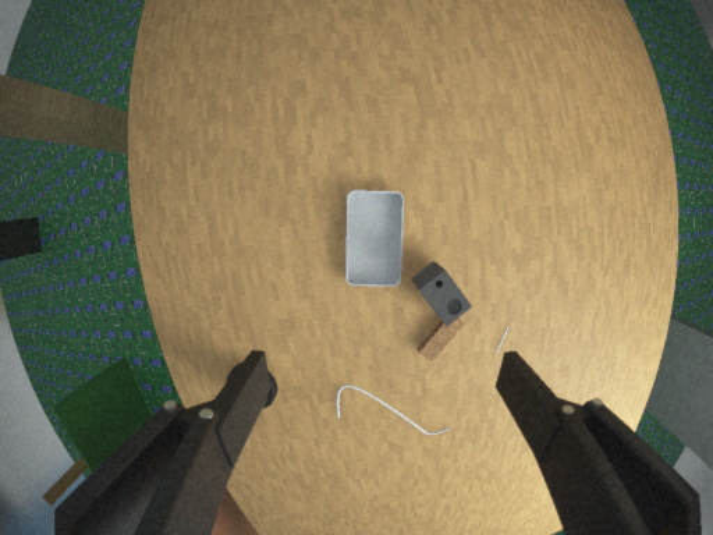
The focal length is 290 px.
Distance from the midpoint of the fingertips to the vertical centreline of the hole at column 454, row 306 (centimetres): 11.2
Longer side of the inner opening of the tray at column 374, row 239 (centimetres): 12.6
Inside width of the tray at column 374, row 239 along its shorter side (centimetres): 7.2
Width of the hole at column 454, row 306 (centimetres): 2.1
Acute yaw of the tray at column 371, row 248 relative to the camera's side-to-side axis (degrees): 89
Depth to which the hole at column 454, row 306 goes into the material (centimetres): 0.7
